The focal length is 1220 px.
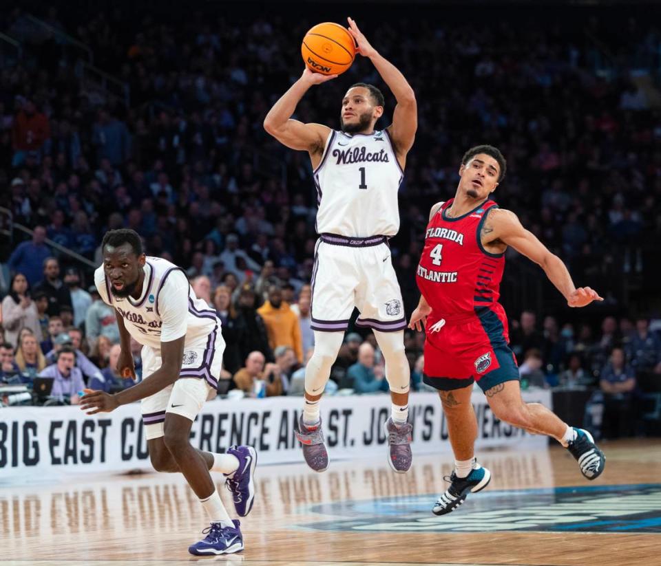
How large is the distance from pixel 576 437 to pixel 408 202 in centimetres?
1473

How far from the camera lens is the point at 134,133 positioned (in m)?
20.2

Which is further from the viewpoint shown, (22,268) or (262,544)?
(22,268)

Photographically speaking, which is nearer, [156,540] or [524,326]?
[156,540]

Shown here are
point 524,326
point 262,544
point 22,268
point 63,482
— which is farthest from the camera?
point 524,326

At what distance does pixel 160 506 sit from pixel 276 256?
905 cm

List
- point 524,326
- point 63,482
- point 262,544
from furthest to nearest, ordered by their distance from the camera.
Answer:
point 524,326 → point 63,482 → point 262,544

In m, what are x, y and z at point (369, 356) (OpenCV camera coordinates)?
(0.52, 0.99, 16.38)

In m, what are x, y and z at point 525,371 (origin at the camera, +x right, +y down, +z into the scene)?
(2.93, 1.34, 18.36)

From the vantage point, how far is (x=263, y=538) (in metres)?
8.46

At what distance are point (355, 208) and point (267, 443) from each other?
7.20 meters

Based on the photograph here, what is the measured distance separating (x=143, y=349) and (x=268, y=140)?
14.2 metres

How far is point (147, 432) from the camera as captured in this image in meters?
8.10

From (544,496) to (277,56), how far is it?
1478 centimetres

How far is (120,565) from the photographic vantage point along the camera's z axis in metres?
7.13

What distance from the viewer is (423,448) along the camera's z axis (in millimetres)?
16609

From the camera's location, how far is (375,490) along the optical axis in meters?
11.9

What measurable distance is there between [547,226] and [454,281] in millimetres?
15362

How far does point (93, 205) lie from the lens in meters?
18.5

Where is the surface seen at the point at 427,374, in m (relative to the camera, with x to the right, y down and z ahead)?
(0.68, 0.64, 8.56)

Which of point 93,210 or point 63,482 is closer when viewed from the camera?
point 63,482

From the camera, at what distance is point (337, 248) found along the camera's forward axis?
8414 mm

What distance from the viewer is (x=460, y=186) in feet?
27.8
